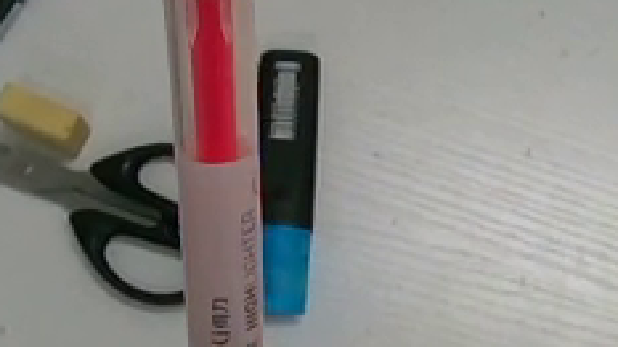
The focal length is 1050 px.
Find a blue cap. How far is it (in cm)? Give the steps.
Pixel: (287, 245)
Opposite edges: (287, 226), (287, 316)
Span in pixels = 316 - 226 = 90 px
True span ~ 3.4 cm
Depth = focal length * true span / span in pixels = 1050 * 3.4 / 90 = 39.7 cm
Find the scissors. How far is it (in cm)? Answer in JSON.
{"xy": [112, 207], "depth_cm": 41.0}
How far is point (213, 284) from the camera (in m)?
0.128
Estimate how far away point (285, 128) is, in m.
0.404
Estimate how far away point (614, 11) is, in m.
0.424
